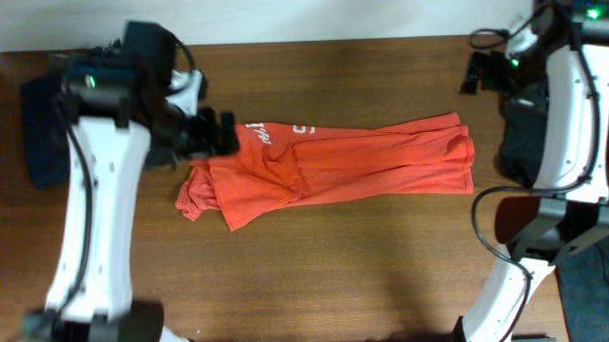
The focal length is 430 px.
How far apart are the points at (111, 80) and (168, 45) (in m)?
0.120
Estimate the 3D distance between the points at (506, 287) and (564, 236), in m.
0.111
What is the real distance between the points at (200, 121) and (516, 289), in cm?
49.0
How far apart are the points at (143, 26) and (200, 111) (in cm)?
13.6
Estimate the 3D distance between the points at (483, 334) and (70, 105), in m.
0.630
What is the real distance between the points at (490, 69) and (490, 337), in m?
0.410
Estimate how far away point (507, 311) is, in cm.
62.2
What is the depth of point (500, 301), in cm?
61.6
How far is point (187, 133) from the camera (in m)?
0.562
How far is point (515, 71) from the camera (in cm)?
64.1
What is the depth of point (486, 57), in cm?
68.9
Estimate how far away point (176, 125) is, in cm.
53.4
